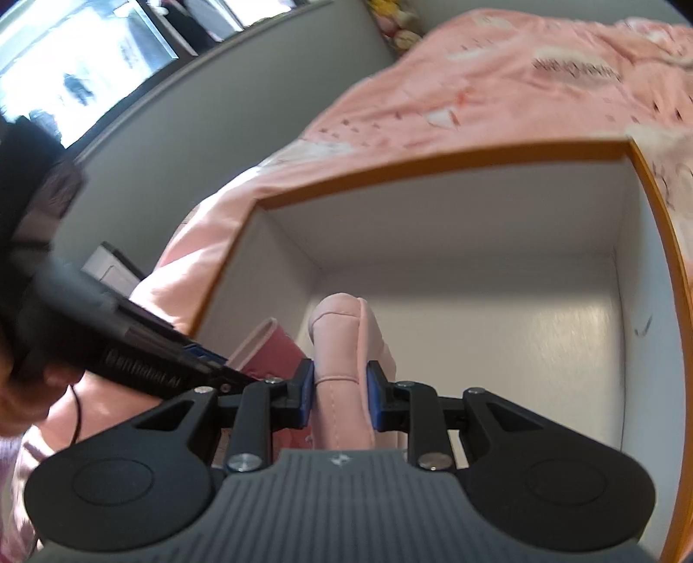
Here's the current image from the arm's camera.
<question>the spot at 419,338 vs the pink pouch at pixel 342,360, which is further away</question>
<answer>I'd go with the spot at 419,338.</answer>
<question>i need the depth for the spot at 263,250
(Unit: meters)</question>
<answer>I'd say 0.291 metres.</answer>
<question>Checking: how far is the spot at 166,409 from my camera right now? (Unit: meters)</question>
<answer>Depth: 0.075 metres.</answer>
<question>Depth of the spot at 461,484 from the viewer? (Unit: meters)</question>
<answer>I'd say 0.048 metres.</answer>
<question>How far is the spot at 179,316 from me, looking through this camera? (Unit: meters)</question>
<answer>About 0.271 metres from the camera.</answer>
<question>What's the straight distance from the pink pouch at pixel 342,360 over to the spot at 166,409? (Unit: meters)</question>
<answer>Around 0.070 metres, point to point.</answer>
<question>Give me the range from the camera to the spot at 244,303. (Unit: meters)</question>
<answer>The camera is 0.272 metres from the spot at 244,303.</answer>
